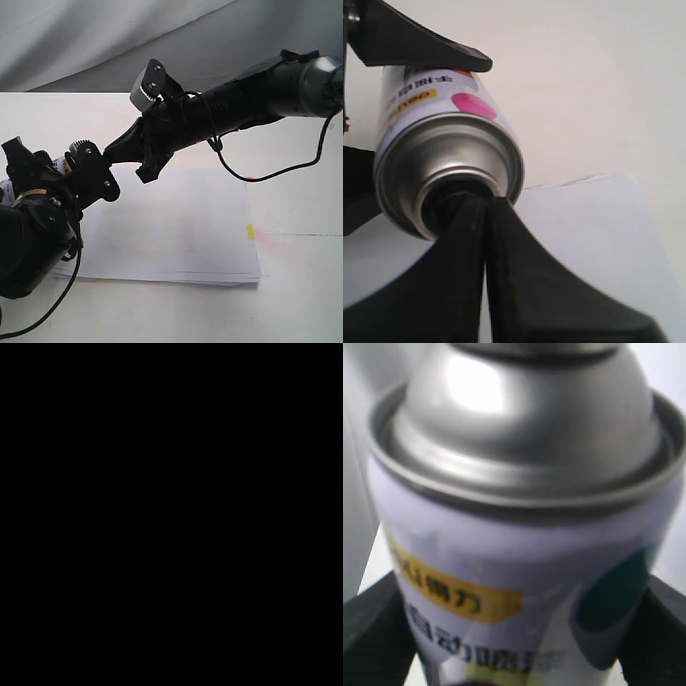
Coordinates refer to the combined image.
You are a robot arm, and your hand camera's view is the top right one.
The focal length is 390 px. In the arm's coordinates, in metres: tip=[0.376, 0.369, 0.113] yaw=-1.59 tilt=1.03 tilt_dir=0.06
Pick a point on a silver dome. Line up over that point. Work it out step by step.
Silver dome: at (425, 160)
Where the gripper would land: (505, 339)
Gap right in the picture ≈ -0.021 m
Gap up in the picture ≈ 0.030 m
Picture right, in the arm's axes = (cos(yaw), sin(yaw)) = (cos(-1.59), sin(-1.59)) = (-0.019, -1.000)
Picture up, in the arm's axes = (-sin(yaw), cos(yaw)) = (1.000, -0.019)
Move = gap right × picture right + gap up × picture up = -0.021 × (-0.019, -1.000) + 0.030 × (1.000, -0.019) = (0.030, 0.020) m
Goal = tip + move = (0.376, 0.369) + (0.030, 0.020) = (0.406, 0.389) m
Length of the move = √(0.030² + 0.020²) = 0.036 m
Lined up already (within 0.02 m)? 0.036 ≥ 0.02, so no
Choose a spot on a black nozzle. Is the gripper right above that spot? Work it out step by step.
Black nozzle: at (439, 198)
Where the gripper would land: (505, 339)
Gap right in the picture ≈ -0.015 m
Gap up in the picture ≈ 0.017 m
Picture right, in the arm's axes = (cos(yaw), sin(yaw)) = (cos(-1.59), sin(-1.59)) = (-0.019, -1.000)
Picture up, in the arm's axes = (-sin(yaw), cos(yaw)) = (1.000, -0.019)
Move = gap right × picture right + gap up × picture up = -0.015 × (-0.019, -1.000) + 0.017 × (1.000, -0.019) = (0.017, 0.015) m
Goal = tip + move = (0.376, 0.369) + (0.017, 0.015) = (0.393, 0.384) m
Length of the move = √(0.017² + 0.015²) = 0.023 m
Lined up (within 0.02 m)? 0.023 ≥ 0.02, so no
